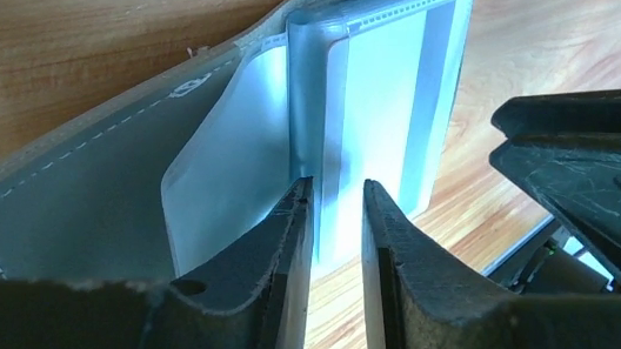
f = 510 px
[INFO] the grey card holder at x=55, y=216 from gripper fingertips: 73 millimetres
